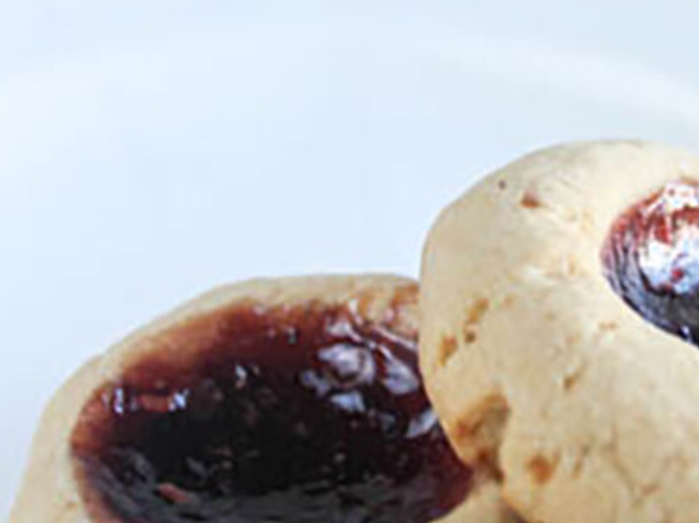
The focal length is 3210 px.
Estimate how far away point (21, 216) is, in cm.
29.5
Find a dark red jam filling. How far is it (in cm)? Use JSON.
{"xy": [272, 435], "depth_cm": 26.1}
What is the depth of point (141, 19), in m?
0.310
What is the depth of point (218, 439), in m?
0.260
